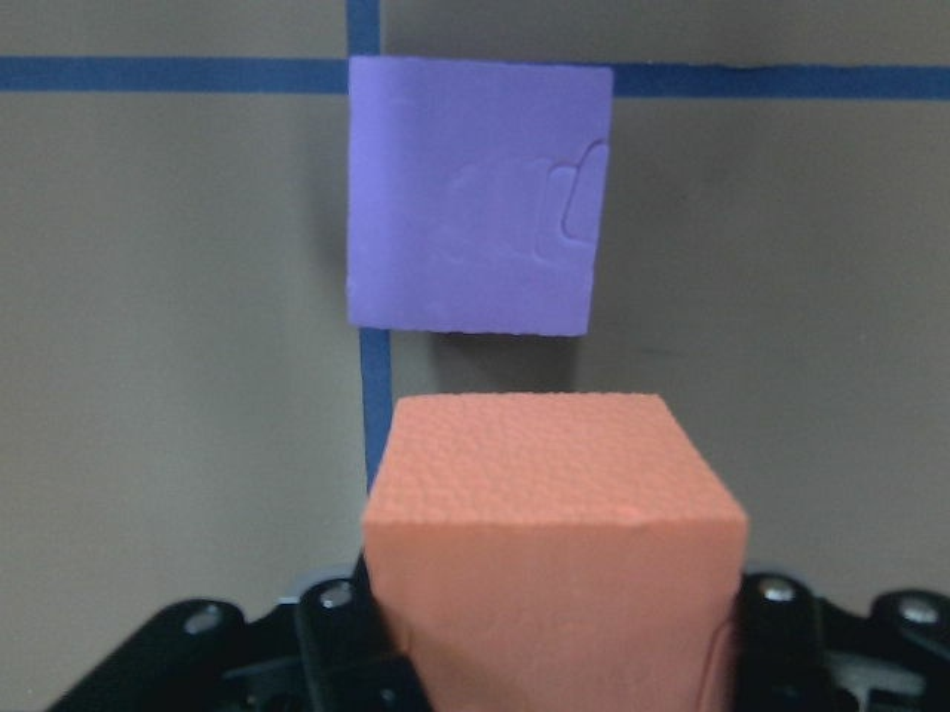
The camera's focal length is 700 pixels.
Q1. need width of the purple block at (480, 156)
I need it in millimetres. Roughly is fine. Answer in JSON.
A1. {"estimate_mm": 57}

Q2. How far is the purple block at (480, 156) to the orange block at (555, 542)? I need it in millimetres. Roughly is fine. Answer in JSON.
A2. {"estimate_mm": 87}

Q3. The purple block at (480, 156) is how far from the camera? I need it in millimetres. Roughly is fine. Answer in JSON.
A3. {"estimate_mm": 153}

